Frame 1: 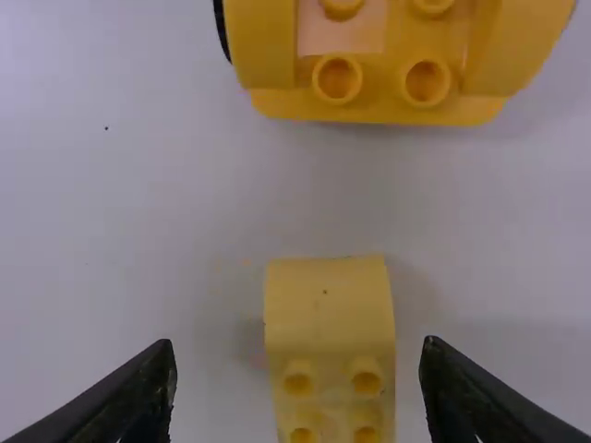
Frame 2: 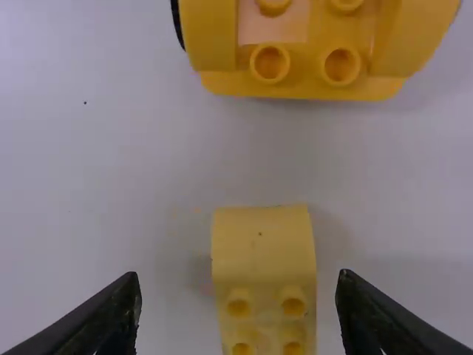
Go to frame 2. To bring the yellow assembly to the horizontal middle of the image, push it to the left.
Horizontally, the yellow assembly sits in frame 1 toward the right.
